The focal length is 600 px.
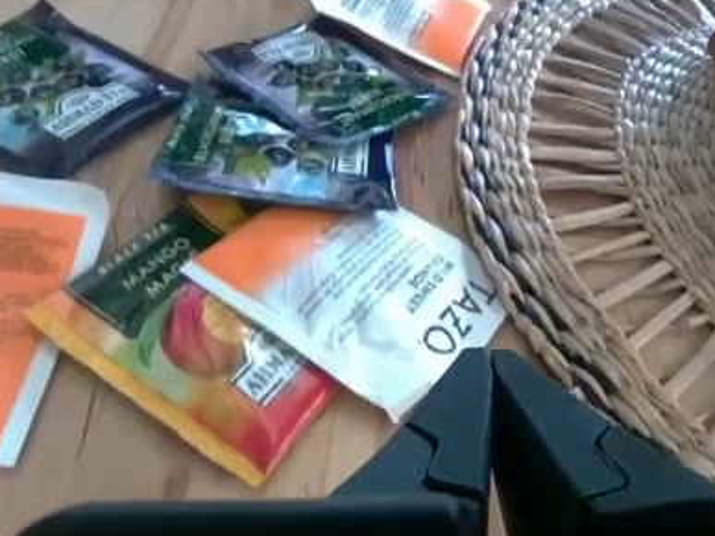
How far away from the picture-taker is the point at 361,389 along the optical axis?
15.9 centimetres

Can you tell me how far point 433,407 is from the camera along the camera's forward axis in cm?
7.9

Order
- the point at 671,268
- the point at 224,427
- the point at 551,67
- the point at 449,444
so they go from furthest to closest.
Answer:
the point at 551,67
the point at 671,268
the point at 224,427
the point at 449,444

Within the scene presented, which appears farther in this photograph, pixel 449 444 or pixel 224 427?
pixel 224 427

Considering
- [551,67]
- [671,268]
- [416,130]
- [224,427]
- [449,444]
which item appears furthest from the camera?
[551,67]

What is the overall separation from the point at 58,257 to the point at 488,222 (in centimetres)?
12.9

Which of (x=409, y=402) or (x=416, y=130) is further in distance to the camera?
(x=416, y=130)

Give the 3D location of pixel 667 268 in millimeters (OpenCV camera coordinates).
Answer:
(106, 0, 193)

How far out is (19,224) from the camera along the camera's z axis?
18.4 cm

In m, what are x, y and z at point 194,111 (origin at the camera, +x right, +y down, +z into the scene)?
(-0.055, -0.054, 0.219)

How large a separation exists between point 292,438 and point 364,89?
0.459ft

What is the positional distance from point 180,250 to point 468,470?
0.142 m

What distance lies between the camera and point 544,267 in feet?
0.618

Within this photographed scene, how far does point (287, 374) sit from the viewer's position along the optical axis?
0.535ft

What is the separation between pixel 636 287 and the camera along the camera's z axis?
0.613ft

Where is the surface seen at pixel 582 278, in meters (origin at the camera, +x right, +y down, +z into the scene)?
(0.074, 0.003, 0.189)

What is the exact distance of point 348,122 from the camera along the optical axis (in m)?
0.221

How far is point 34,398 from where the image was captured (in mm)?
158

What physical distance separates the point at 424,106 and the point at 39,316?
0.482 ft

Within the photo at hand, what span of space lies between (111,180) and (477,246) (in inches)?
4.70

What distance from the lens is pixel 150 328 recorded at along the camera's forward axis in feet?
0.559

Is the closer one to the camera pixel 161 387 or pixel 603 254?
pixel 161 387

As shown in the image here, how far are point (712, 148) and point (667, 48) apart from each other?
72 millimetres
